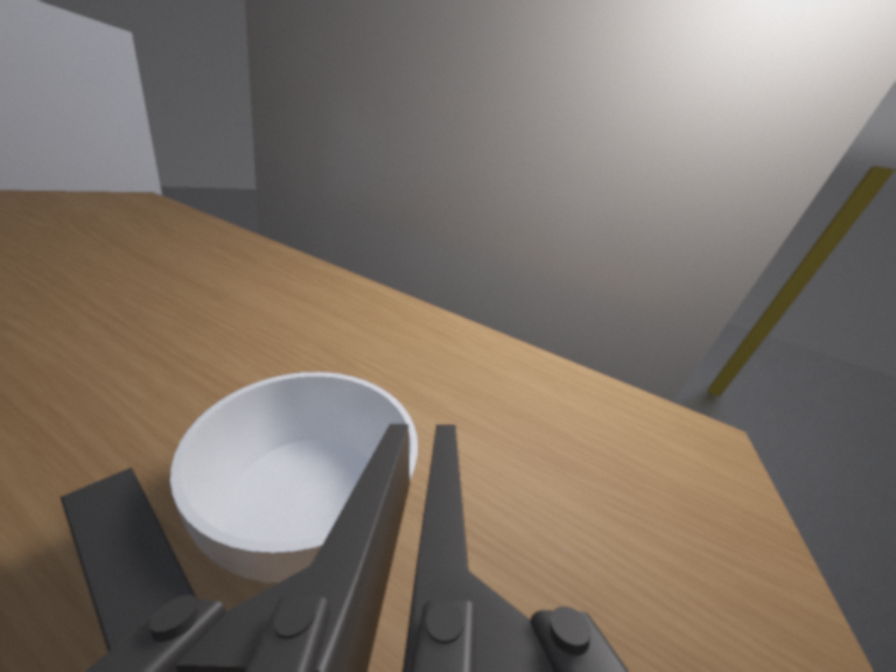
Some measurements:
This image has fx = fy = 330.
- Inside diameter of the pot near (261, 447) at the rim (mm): 95
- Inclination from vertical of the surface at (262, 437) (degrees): 24
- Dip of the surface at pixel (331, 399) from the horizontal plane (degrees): 82
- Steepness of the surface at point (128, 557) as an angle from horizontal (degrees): 0
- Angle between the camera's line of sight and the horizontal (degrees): 28
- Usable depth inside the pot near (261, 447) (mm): 41
